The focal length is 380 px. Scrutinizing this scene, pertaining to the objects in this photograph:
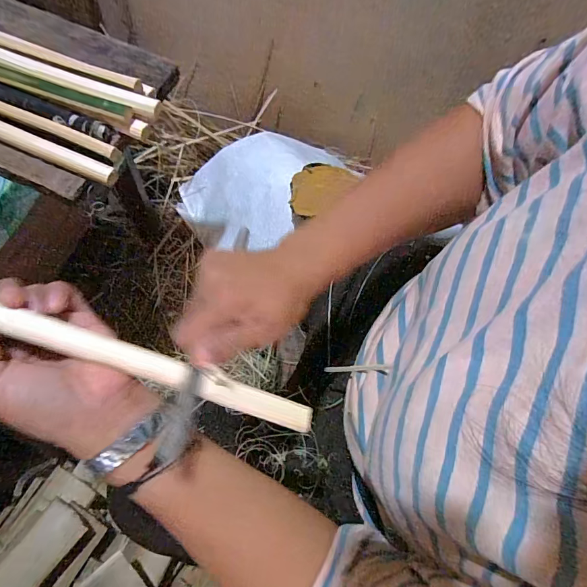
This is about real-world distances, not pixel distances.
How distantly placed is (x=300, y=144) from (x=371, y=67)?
0.178 m

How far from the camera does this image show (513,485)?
170mm

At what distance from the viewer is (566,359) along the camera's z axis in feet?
0.624

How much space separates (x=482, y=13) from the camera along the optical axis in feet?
2.358

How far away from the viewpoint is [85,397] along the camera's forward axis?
0.212 m

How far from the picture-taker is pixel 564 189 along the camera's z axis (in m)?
0.241

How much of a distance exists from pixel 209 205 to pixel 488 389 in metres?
0.635

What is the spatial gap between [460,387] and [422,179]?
202 millimetres

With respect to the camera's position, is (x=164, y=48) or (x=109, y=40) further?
(x=164, y=48)

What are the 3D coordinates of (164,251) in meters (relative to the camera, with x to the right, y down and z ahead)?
(-0.268, -0.080, 0.764)

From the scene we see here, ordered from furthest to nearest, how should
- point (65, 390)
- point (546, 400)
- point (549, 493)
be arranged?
point (65, 390), point (546, 400), point (549, 493)

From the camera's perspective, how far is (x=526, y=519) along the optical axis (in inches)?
6.24

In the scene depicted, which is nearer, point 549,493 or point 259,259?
point 549,493

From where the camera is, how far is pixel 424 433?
8.83 inches

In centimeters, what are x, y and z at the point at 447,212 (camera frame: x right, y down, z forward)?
(13.0, -6.5, 35.8)

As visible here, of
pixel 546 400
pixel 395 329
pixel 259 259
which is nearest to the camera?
pixel 546 400

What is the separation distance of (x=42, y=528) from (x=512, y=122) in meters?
0.639

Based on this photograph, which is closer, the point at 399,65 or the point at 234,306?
the point at 234,306

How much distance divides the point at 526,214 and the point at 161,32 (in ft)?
2.369

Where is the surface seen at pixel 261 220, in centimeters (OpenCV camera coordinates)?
(-6.0, -11.7, 65.8)

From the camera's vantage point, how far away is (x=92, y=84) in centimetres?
39.9

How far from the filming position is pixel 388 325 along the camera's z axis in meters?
0.351

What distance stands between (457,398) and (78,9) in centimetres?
78.9
